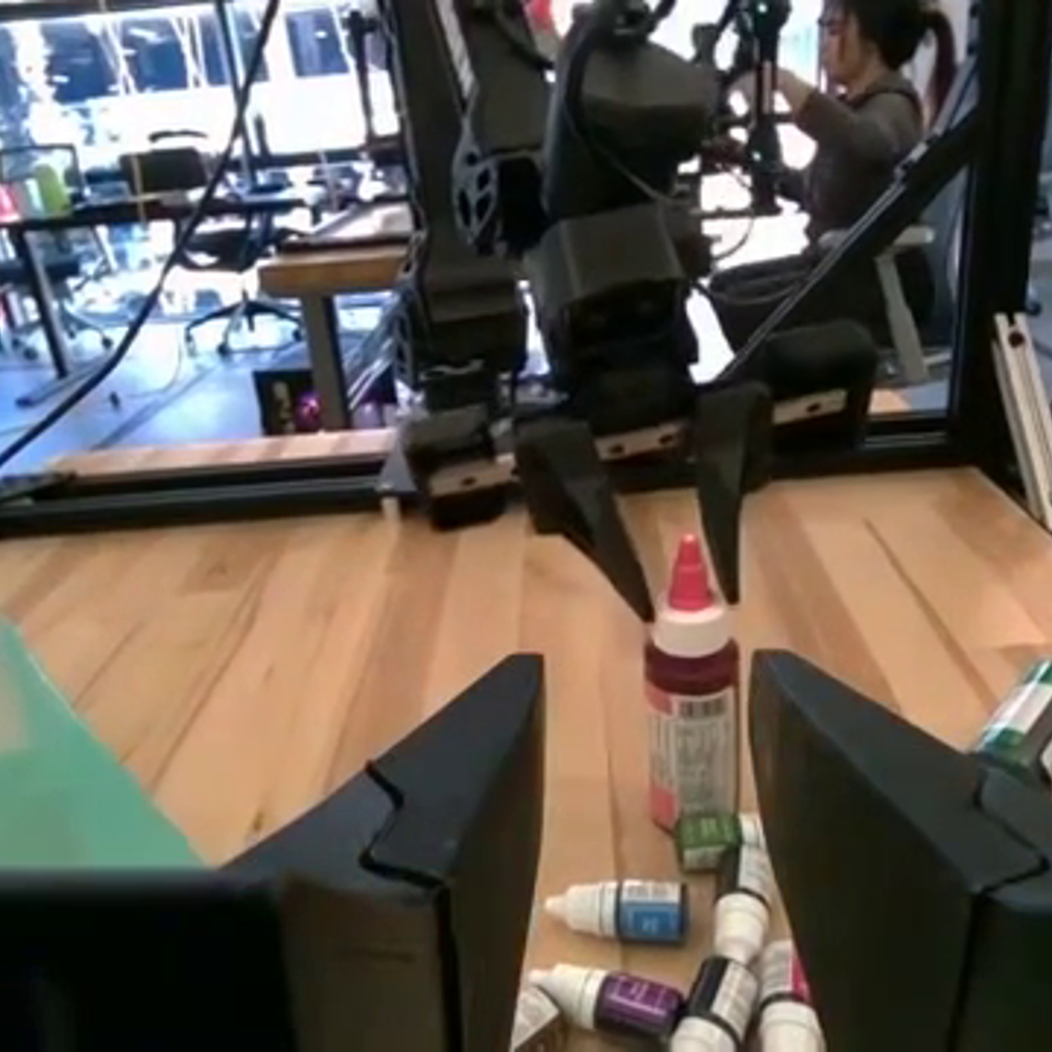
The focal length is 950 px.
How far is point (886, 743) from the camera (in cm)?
8.0
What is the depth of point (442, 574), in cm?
58.2
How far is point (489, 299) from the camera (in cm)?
60.7
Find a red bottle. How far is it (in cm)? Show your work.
Location: (694, 661)
Edges: (691, 536), (691, 813)
Size in pixels = 813 - 536 = 277 px
Actual size: about 10.4 cm
Depth = focal length * actual size / size in pixels = 950 * 10.4 / 277 = 35.7 cm
